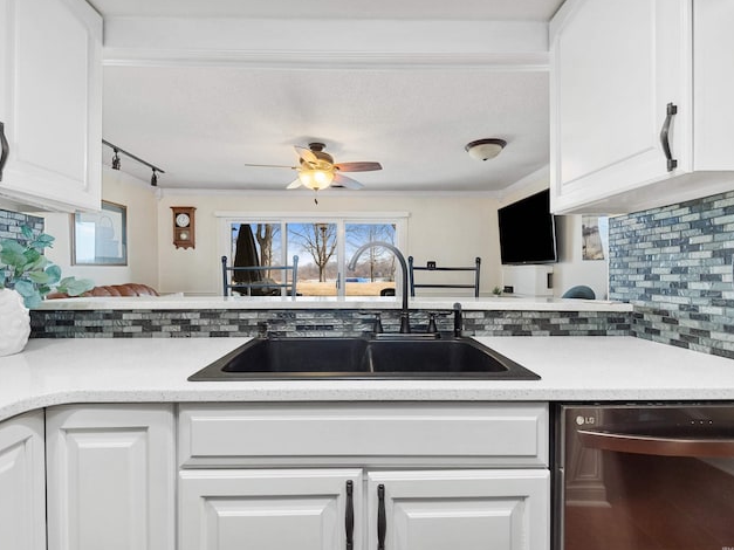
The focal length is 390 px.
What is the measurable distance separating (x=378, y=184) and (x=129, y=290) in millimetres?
3155

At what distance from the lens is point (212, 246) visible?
215 inches

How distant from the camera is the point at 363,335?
4.82 feet

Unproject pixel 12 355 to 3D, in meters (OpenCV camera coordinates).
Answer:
(-1.10, 0.25, 1.19)

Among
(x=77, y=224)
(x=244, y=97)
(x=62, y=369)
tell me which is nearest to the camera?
(x=62, y=369)

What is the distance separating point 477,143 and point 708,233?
2.43 m

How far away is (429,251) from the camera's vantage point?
18.2ft

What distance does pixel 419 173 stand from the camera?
4579 mm

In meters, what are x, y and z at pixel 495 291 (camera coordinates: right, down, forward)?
(1.73, 0.23, 5.18)

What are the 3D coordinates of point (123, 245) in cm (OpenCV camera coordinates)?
(-285, -35, 451)

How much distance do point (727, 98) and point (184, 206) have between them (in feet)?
18.6

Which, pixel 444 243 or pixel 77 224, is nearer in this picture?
pixel 77 224

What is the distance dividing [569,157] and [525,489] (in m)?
1.05

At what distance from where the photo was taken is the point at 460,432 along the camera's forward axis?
876 millimetres

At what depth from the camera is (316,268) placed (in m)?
5.64

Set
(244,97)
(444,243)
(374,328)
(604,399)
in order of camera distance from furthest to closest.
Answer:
(444,243)
(244,97)
(374,328)
(604,399)

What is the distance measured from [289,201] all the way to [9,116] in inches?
176

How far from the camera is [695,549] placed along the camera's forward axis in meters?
0.85

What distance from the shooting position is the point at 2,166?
40.0 inches

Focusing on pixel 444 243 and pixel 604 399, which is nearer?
pixel 604 399

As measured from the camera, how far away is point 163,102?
8.56 feet

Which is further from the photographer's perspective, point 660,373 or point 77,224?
point 77,224

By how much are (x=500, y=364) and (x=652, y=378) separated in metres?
0.35
